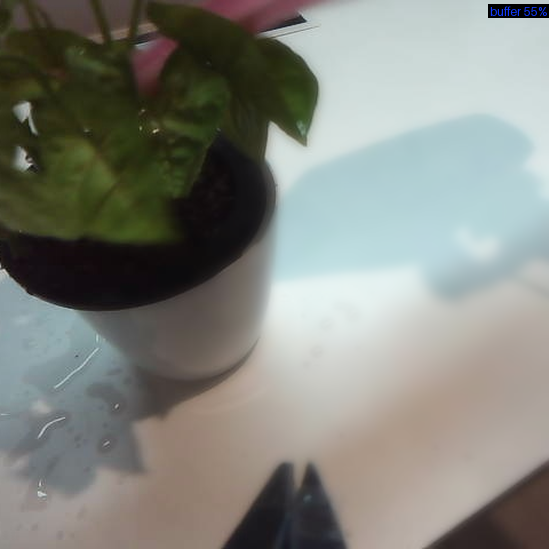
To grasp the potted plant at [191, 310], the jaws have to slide left.
